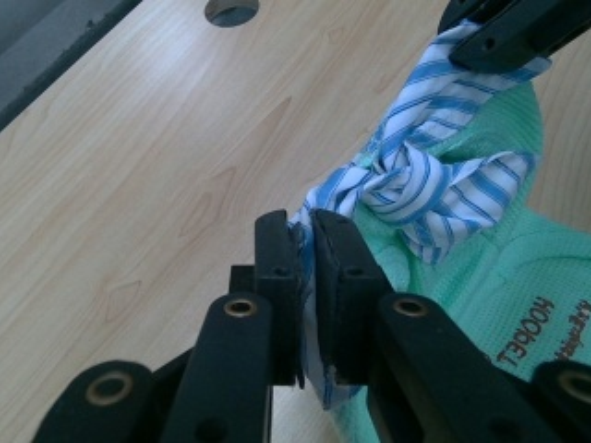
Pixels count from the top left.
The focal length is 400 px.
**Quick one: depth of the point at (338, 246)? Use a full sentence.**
The point at (338, 246) is at a depth of 0.08 m.

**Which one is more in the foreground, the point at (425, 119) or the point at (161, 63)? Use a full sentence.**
Of the point at (425, 119) and the point at (161, 63), the lower depth value goes to the point at (425, 119).

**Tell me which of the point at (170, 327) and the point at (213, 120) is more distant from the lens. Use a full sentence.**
Comparing the point at (213, 120) and the point at (170, 327), the more distant object is the point at (213, 120).

